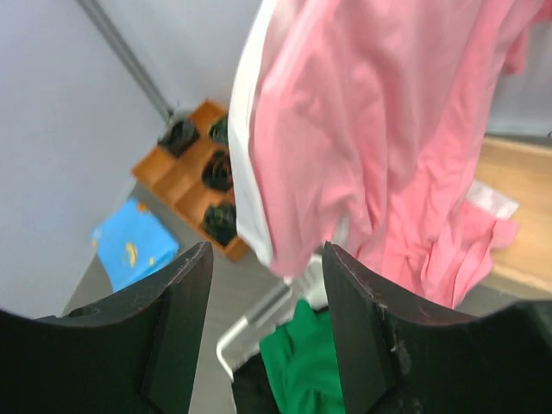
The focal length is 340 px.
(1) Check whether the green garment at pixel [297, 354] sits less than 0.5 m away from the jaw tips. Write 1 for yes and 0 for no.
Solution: 1
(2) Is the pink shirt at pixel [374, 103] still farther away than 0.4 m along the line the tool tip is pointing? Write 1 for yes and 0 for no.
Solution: 0
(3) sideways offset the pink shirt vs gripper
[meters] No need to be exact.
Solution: right: 0.09
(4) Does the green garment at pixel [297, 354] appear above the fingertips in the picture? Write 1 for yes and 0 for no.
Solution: 0
